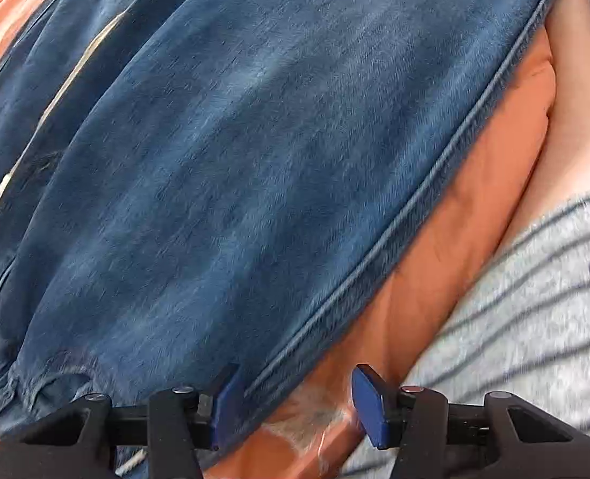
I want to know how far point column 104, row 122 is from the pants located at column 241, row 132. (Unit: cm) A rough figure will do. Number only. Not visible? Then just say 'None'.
9

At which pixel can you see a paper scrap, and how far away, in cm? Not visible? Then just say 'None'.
None

